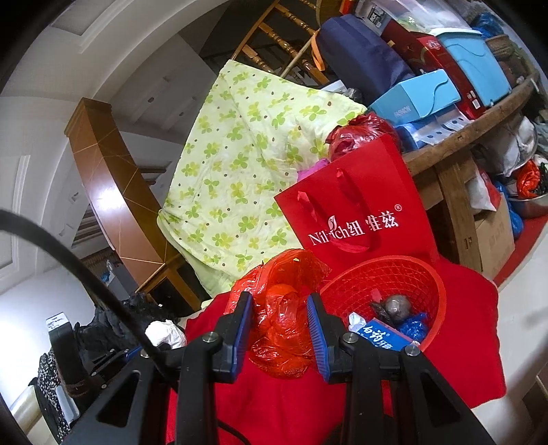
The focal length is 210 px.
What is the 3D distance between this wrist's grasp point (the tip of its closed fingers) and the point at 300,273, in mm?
23

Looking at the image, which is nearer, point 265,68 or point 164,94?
point 265,68

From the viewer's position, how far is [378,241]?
0.424m

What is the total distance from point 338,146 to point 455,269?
0.422m

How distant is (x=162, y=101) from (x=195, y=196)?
7.516ft

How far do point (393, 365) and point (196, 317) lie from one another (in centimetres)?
123.9

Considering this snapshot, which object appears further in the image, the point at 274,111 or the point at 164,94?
the point at 164,94

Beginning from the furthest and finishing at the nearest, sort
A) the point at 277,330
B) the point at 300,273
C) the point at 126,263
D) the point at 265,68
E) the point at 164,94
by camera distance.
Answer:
the point at 164,94 → the point at 126,263 → the point at 265,68 → the point at 300,273 → the point at 277,330

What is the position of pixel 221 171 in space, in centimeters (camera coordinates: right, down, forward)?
(-35.3, -44.6, 126.2)

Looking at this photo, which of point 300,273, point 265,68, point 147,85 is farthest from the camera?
point 147,85

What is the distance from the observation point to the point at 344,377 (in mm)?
63

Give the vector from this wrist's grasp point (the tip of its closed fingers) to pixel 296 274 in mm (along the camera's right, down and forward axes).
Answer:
(12, -15, 7)

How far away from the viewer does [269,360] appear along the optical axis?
10.6 cm

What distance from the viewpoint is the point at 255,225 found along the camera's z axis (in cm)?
128.5

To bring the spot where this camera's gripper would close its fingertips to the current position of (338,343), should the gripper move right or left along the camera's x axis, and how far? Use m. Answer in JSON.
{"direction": "right", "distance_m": 0.024}

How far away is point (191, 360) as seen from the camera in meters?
0.062

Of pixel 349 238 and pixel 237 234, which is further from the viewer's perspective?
pixel 237 234

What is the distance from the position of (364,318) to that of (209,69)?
354.5 cm

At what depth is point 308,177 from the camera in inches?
17.92

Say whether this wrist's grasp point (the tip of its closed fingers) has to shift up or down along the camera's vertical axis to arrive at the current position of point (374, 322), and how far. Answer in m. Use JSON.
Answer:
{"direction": "down", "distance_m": 0.085}

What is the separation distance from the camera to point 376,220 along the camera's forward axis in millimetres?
402

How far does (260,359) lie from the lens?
108 mm

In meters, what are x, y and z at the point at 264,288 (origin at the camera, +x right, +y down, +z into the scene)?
(-0.008, 0.027, 0.121)

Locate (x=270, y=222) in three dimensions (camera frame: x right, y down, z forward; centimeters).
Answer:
(-4.2, -11.3, 126.0)

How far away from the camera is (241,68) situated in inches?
40.38

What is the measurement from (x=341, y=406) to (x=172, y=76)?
339.2cm

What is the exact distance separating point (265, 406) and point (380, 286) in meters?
0.354
